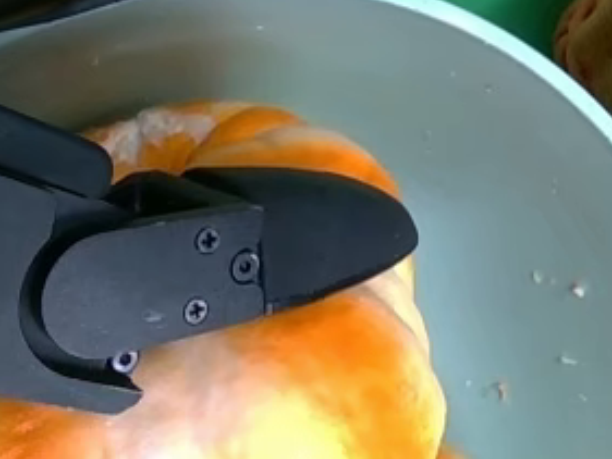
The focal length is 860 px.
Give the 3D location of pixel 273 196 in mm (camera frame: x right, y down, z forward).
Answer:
(-5, -5, 127)

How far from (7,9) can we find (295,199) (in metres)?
0.059

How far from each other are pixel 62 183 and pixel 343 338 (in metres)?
0.052

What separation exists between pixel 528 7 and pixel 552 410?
0.392 ft

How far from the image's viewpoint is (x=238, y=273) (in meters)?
0.121

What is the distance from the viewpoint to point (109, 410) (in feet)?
0.387

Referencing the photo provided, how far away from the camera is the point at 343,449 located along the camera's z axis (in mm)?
132

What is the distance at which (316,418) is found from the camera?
0.431ft

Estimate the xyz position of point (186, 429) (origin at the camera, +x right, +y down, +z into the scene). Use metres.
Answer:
(-0.018, 0.030, 0.129)

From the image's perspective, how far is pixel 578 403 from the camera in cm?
23.3

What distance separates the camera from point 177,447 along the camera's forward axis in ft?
0.420

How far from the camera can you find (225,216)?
0.388 feet

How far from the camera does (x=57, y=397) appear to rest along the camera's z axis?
11.1cm

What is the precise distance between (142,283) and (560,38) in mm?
182

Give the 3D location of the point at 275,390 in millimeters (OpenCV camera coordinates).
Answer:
(-5, 24, 131)

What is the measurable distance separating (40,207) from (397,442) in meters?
0.069

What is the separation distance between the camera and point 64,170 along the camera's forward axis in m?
0.112
